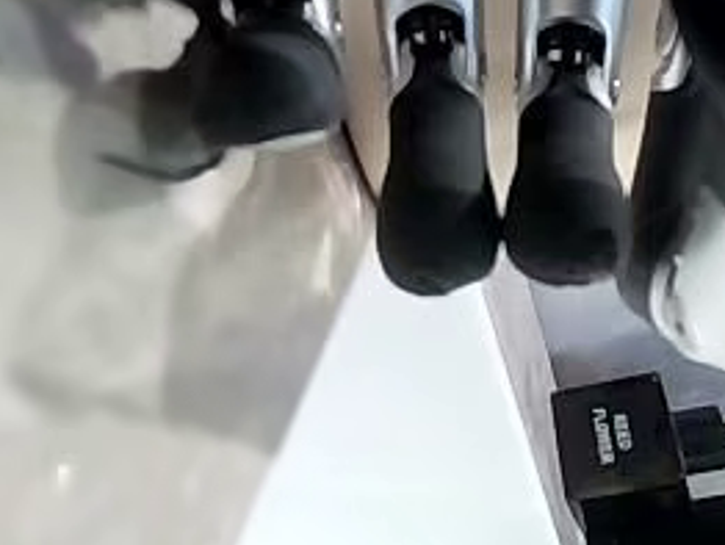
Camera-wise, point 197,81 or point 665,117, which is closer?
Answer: point 665,117
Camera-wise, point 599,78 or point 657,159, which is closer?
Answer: point 657,159
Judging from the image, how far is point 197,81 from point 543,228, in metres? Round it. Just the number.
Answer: 0.06
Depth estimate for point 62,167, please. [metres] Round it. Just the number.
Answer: 0.12
